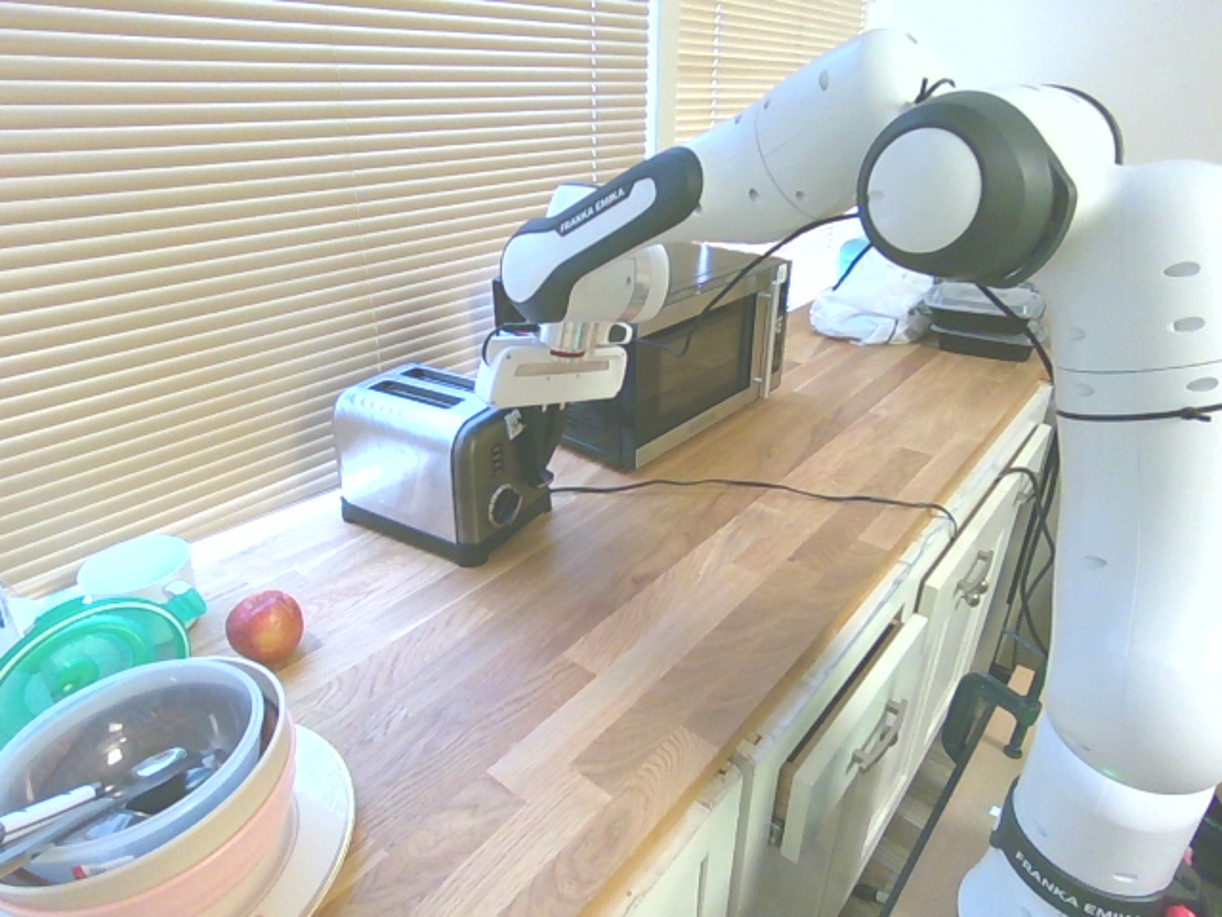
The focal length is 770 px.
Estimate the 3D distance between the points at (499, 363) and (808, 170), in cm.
41.4
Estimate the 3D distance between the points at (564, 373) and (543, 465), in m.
0.127
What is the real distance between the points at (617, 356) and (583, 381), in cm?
5.4
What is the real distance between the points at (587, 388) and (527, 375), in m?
0.094
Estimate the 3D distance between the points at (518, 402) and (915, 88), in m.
0.527
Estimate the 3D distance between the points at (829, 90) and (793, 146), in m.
0.042
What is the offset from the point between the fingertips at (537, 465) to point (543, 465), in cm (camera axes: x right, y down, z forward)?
0.8, 0.0, -1.0
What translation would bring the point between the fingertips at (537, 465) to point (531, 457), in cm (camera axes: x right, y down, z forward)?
-0.7, -1.0, -0.8
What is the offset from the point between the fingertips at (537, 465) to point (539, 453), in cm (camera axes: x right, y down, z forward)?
0.5, -1.4, -2.3
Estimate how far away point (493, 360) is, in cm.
85.8
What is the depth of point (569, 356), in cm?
89.8
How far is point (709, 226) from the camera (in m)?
0.620
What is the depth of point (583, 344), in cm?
88.5
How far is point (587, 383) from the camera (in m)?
0.951
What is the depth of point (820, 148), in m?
0.542
